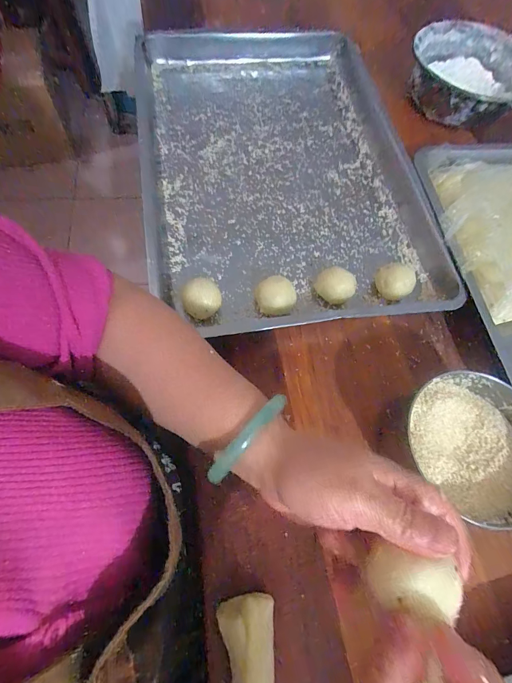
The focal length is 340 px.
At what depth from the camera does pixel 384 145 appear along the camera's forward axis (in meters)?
0.55

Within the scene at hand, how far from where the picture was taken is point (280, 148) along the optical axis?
56.5 centimetres

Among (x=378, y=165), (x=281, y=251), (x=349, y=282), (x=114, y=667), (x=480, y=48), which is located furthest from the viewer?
(x=480, y=48)

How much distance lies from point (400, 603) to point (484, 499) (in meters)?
0.21

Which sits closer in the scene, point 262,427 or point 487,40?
point 262,427

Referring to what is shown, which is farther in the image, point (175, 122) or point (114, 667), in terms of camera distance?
point (175, 122)

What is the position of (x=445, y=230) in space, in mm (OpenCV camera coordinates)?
(270, -159, 477)

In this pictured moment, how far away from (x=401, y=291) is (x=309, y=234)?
0.15 metres

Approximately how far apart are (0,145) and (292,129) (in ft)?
1.42

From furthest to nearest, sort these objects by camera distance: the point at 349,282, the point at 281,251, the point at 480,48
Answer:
the point at 480,48 → the point at 281,251 → the point at 349,282

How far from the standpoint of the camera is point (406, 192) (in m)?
0.51

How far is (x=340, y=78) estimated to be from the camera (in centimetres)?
60.7

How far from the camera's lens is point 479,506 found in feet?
1.02

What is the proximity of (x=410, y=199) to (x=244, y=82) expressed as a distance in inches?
15.50

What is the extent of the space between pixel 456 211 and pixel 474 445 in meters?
0.33

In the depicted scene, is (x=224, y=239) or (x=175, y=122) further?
(x=175, y=122)

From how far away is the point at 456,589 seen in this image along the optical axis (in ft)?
0.54

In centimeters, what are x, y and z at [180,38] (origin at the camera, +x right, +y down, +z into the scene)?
(-12.9, -52.0, 57.6)

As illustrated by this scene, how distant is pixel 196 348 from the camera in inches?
10.13

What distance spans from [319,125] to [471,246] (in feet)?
1.09

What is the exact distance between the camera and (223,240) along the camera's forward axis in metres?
0.47

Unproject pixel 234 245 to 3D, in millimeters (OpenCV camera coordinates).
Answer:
(-30, -136, 475)

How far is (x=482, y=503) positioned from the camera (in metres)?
0.31
